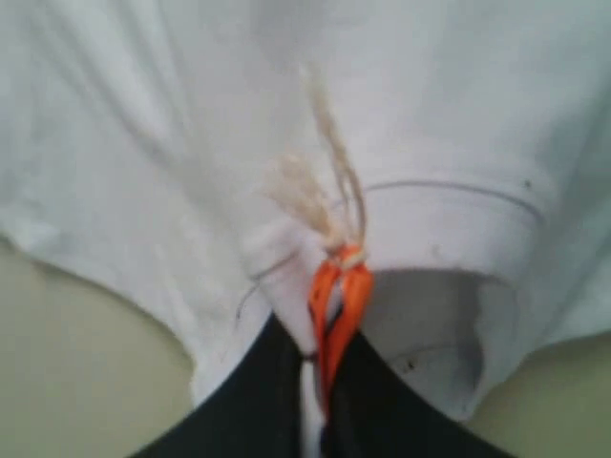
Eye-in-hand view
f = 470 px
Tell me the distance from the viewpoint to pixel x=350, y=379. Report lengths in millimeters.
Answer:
Around 79 millimeters.
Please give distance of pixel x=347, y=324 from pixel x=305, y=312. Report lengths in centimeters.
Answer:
Best guess: 1.1 centimeters.
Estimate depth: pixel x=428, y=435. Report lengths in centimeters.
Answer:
6.2 centimeters from the camera.
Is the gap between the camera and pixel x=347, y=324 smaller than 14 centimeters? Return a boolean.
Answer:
True
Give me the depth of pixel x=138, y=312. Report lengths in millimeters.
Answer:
The depth is 240 millimeters.
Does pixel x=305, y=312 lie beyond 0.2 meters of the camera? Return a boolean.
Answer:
False
